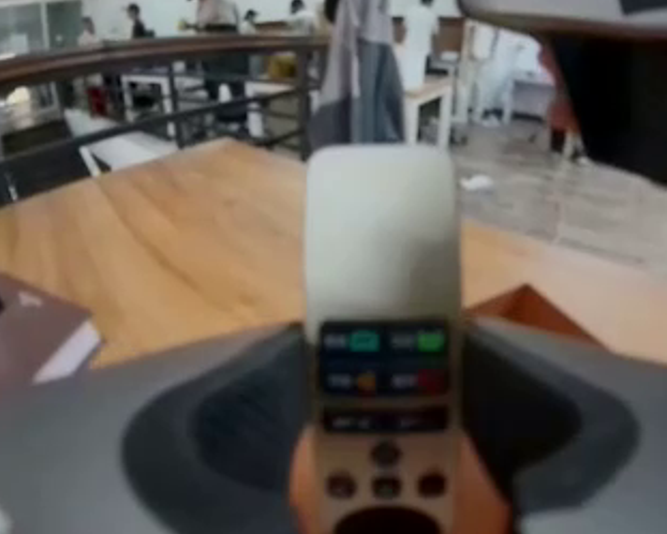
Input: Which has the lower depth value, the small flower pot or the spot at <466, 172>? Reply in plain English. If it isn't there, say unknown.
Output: unknown
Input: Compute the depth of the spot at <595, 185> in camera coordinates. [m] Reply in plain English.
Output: 2.06 metres from the camera.
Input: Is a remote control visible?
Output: Yes.
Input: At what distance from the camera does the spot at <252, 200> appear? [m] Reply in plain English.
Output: 0.44 metres.
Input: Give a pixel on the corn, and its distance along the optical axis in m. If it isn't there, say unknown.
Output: unknown
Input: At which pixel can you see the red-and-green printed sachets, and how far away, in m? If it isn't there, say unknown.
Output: unknown
